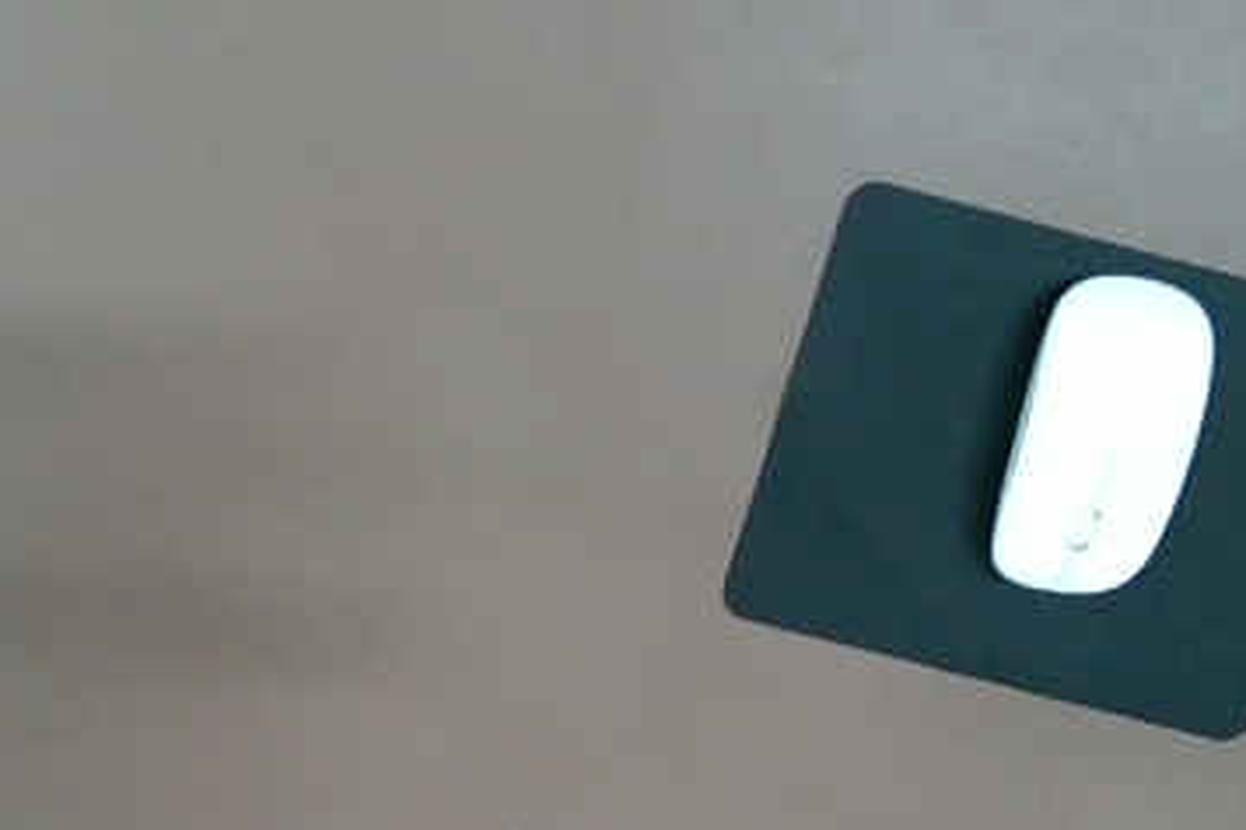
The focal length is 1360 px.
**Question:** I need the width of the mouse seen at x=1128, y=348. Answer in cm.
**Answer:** Somewhere near 6.0 cm.

